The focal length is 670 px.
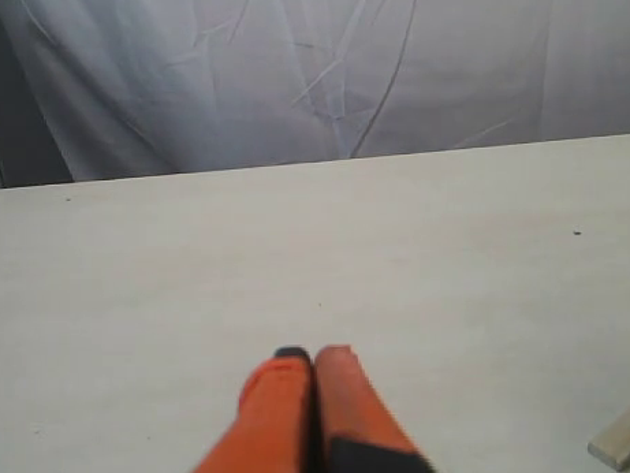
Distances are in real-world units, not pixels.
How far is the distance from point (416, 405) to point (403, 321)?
0.255ft

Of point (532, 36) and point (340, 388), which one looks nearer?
point (340, 388)

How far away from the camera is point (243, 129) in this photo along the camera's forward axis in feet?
2.750

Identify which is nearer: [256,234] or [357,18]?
[256,234]

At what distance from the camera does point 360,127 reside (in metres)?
0.845

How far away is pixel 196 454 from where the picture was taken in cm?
36.5

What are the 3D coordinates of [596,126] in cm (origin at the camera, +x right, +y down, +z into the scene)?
(36.4, -14.3, 87.7)

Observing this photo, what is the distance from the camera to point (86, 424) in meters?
0.388

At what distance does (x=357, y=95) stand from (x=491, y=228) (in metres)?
0.325

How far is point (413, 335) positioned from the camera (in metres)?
0.443

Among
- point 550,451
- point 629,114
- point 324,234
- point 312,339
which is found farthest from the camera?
point 629,114

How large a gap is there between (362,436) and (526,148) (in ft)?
2.206

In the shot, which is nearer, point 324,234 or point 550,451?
point 550,451

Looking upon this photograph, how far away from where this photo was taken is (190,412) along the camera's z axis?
0.392 m

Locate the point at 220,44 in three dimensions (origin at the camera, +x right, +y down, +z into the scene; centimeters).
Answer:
(-11.1, -22.5, 78.3)

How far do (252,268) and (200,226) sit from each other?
9.2cm

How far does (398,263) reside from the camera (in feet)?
1.713

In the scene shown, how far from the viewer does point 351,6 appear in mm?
770

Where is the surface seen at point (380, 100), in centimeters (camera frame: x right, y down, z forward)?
(8.1, -16.9, 82.9)

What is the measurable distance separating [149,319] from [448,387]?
0.689 feet

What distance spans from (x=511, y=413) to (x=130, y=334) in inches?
9.80

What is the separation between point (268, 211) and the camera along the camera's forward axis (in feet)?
2.008

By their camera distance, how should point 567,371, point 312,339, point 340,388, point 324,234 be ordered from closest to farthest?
point 340,388
point 567,371
point 312,339
point 324,234
